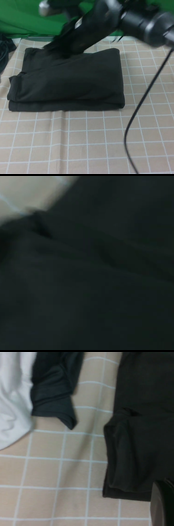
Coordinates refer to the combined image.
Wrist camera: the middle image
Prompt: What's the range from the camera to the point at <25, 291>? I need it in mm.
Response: About 280 mm

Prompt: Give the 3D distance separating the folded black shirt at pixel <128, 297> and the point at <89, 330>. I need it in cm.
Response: About 3.3 cm

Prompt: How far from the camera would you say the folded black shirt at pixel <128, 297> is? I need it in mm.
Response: About 272 mm

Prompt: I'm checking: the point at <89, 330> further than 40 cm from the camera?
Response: No

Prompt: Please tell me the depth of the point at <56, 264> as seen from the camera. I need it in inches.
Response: About 11.1 in

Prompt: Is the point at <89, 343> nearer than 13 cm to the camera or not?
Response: No

